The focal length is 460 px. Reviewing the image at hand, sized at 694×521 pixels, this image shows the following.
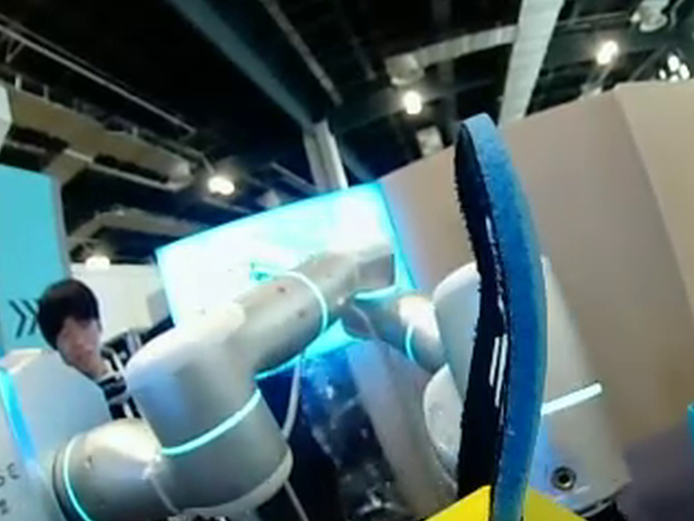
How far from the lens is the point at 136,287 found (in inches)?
121.06

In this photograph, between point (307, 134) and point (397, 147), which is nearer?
point (307, 134)

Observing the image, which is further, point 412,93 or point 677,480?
point 412,93

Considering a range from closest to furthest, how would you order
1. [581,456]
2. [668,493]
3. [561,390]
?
[581,456], [561,390], [668,493]

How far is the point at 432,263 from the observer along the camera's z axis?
209.2cm

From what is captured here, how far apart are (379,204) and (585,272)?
95.4 cm

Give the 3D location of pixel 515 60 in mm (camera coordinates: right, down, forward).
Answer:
(1962, -2653, 5296)

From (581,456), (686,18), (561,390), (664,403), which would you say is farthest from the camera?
(686,18)

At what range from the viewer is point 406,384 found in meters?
2.097

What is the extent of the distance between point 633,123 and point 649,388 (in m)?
1.199

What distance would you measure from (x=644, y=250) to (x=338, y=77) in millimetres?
4887

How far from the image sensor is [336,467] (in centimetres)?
221.6

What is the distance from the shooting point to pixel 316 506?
7.049ft

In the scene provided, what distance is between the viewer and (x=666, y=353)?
1.600 m

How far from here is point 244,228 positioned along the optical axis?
192.8 centimetres

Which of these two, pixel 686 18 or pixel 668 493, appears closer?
pixel 668 493

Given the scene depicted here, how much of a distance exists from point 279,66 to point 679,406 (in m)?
5.100

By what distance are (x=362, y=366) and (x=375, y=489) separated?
0.659m

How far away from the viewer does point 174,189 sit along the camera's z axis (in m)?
6.050

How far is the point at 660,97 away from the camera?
1.641 m

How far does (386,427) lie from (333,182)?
411.8 centimetres

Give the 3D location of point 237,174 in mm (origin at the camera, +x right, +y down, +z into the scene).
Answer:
(-1543, -1169, 6138)

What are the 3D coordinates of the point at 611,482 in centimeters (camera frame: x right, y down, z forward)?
(16.7, 14.7, 24.0)
